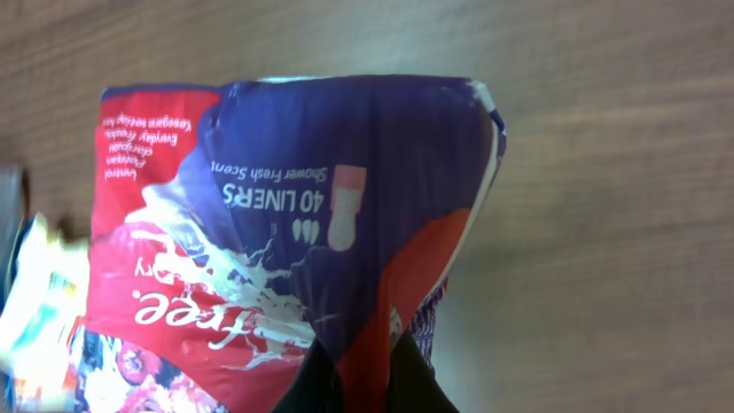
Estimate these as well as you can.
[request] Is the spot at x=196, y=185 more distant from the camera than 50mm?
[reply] yes
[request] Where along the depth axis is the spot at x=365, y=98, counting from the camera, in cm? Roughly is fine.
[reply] about 9cm
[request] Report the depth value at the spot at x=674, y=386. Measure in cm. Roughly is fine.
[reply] about 22cm
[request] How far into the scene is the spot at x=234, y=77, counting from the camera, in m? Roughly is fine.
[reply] about 0.20m
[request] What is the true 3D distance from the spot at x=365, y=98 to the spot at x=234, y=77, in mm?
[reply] about 139mm
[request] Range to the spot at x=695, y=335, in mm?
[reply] about 209mm
